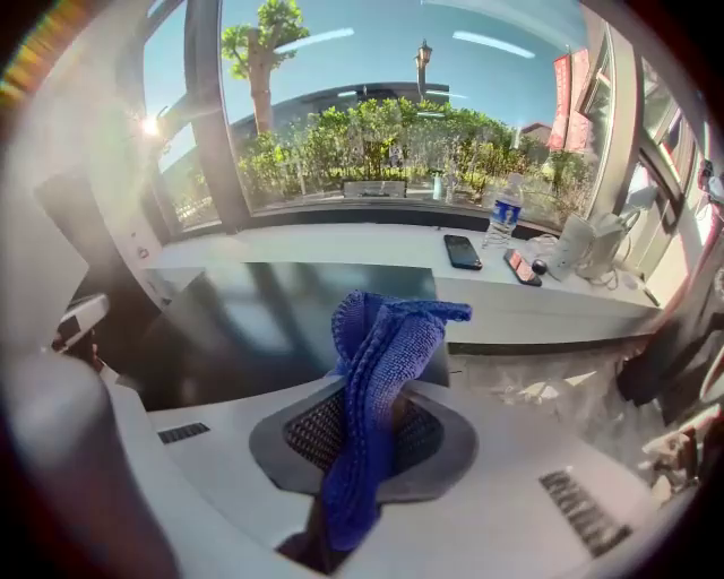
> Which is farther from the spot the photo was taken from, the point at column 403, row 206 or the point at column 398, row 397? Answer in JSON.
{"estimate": "point at column 403, row 206"}
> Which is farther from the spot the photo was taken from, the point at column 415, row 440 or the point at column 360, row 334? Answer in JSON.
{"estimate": "point at column 360, row 334"}
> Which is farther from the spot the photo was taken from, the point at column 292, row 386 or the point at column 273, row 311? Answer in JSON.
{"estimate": "point at column 273, row 311"}
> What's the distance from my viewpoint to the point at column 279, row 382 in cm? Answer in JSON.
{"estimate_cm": 12.7}
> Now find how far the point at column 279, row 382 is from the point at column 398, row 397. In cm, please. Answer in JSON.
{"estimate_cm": 10.5}
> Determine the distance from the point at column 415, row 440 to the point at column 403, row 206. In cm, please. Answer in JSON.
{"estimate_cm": 64.4}
